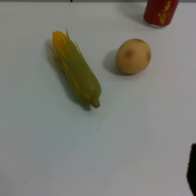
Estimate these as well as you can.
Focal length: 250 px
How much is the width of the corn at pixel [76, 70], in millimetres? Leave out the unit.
47
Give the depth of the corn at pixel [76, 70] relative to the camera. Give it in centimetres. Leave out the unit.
43.8
